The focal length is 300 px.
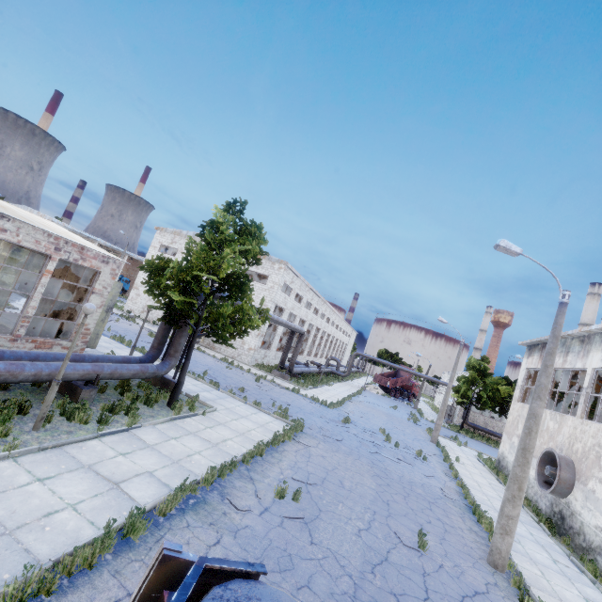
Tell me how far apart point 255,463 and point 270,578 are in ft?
14.9

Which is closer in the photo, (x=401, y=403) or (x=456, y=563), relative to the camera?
(x=456, y=563)

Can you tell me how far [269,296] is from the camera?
31.7 m

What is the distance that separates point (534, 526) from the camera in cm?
1388

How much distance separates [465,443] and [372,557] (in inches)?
1047

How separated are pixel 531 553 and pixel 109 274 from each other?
19.9 meters

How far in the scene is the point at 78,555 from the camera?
15.4 feet

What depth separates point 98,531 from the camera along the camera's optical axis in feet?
18.0

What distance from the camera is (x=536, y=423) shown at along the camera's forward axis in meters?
9.48

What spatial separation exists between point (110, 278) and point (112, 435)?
7283 mm

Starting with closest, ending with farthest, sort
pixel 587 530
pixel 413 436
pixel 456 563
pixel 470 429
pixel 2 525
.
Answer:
pixel 2 525, pixel 456 563, pixel 587 530, pixel 413 436, pixel 470 429

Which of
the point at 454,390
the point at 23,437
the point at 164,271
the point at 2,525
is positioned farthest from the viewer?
the point at 454,390

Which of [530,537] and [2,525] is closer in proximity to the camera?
[2,525]

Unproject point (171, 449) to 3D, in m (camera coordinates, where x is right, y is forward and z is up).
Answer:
(-3.96, 9.21, -4.53)

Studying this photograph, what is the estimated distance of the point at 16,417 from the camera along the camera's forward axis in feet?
26.3

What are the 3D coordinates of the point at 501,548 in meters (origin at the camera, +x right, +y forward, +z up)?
(6.04, 9.05, -7.45)

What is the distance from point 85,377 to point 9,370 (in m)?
2.16

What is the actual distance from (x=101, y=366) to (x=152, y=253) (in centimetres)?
3067

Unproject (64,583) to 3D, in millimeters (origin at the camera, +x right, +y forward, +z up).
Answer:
(-3472, 4418, -4149)

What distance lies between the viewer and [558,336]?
32.3 feet

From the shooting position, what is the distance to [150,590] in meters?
2.04

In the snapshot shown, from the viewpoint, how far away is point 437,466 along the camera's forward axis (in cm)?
1822

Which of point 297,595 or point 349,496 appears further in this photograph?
point 349,496
